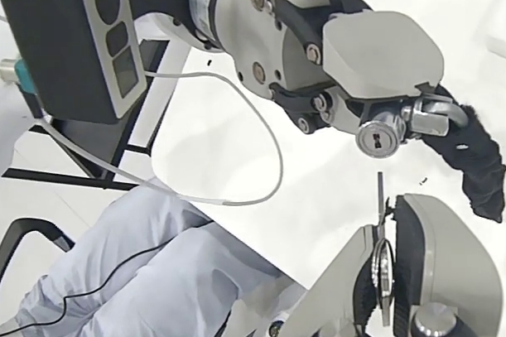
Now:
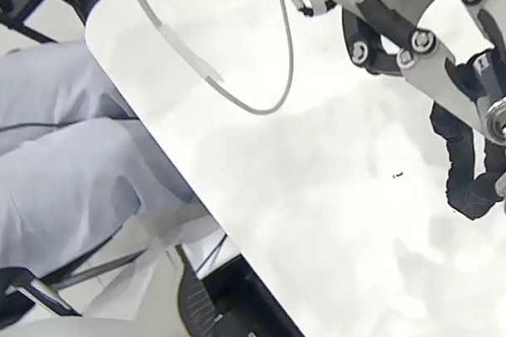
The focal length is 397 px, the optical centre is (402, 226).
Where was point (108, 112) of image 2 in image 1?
[192, 223]
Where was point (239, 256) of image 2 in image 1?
hidden
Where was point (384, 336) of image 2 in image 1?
hidden
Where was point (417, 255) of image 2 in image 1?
hidden
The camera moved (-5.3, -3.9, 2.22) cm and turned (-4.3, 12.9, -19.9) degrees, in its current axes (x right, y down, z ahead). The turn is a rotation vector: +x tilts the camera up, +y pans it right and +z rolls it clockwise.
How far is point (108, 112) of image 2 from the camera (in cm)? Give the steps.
Same point in image 1: (192, 223)
Lens distortion: too large to triangulate
Estimated depth ~ 65.8 cm
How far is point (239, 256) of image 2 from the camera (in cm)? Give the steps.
Same point in image 1: hidden, so can't triangulate
Estimated depth ~ 76.5 cm
